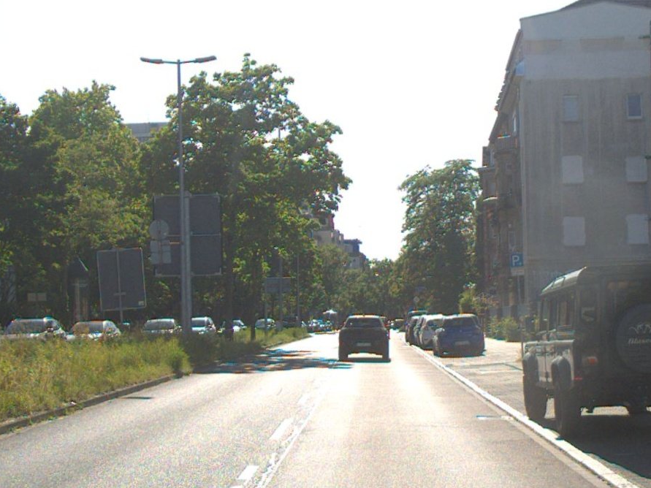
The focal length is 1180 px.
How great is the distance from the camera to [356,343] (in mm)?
40209

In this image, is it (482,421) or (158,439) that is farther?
(482,421)

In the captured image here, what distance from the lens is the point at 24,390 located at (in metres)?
17.6

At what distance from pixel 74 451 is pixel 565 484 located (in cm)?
576

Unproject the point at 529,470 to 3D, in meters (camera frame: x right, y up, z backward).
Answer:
(2.01, -2.14, -11.51)

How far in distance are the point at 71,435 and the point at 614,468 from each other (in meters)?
7.28

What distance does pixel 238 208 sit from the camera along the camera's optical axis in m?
50.4

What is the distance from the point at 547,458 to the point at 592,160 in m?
62.1

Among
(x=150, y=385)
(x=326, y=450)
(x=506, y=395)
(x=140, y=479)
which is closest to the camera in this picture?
(x=140, y=479)

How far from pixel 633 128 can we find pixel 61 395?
193 ft

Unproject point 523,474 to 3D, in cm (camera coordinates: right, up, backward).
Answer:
(190, -211, -1117)

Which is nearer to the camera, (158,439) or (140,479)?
(140,479)

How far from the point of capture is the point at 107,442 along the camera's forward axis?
1439 centimetres

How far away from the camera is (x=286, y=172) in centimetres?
4792

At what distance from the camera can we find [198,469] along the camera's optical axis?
1175cm

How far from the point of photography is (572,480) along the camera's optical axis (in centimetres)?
1079

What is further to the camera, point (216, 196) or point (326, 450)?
point (216, 196)

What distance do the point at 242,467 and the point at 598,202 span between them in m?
63.4

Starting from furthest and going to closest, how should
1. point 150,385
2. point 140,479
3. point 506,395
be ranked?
point 150,385, point 506,395, point 140,479

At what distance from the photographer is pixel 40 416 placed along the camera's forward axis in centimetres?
1717

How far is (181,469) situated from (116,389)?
37.2 ft

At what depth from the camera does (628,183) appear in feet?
237

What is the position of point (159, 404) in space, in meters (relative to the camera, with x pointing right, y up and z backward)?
(-2.86, -2.64, -20.43)
